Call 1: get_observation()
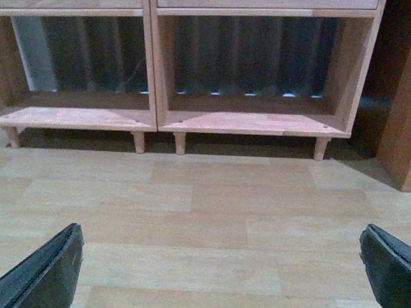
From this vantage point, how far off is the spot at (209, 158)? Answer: Close to 113.7cm.
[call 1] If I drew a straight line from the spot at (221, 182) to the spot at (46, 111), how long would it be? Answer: Just about 67.7cm.
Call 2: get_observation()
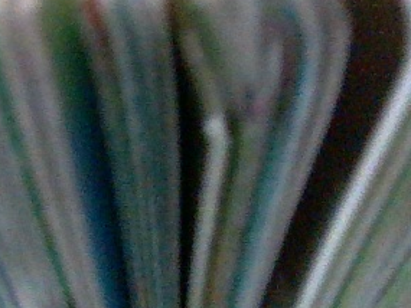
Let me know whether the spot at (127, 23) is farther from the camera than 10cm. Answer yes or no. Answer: no
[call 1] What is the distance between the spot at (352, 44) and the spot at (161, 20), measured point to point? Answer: Straight line: 55.8cm.
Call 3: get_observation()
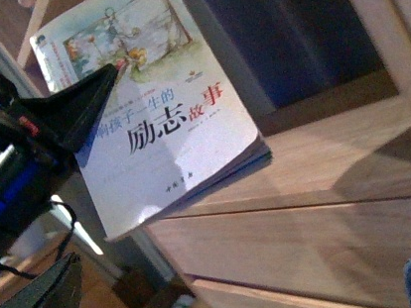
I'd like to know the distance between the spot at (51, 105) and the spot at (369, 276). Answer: Straight line: 35.0cm.
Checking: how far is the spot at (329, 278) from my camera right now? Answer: The depth is 46.0cm.
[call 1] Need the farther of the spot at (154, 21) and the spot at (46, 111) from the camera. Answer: The more distant is the spot at (46, 111).
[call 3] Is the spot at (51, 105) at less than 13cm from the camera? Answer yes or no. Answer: no
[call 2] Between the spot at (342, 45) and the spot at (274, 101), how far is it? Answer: I get 0.8cm.
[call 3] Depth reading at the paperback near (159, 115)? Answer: Depth: 29.4cm.
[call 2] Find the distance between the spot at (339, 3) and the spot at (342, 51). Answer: That's roughly 0.4cm.
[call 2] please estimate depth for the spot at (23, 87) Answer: Close to 5.1cm.
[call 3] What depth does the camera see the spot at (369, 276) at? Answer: Roughly 40.7cm.
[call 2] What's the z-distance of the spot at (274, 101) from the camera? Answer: I'd say 5.5cm.
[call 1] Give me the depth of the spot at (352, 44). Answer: I'd estimate 101.8cm.
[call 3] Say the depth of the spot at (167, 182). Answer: I'd estimate 27.7cm.
